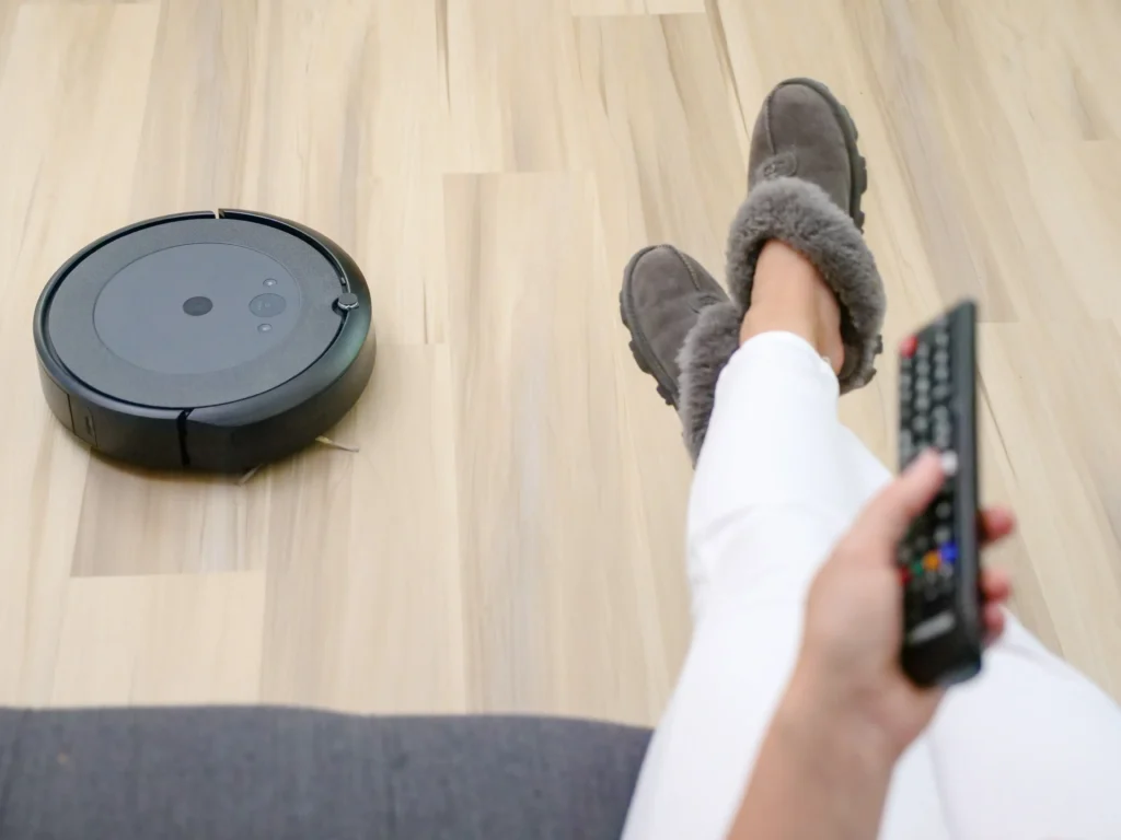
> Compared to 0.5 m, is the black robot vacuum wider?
nope
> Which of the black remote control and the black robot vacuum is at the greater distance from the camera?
the black robot vacuum
